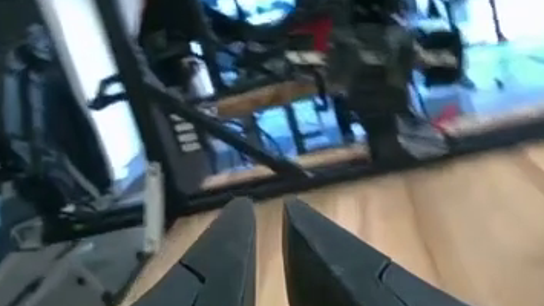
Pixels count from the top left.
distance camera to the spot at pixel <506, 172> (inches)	27
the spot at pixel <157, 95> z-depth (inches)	32
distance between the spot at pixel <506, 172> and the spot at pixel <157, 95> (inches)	21
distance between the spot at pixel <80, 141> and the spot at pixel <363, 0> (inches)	103
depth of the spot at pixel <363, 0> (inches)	22
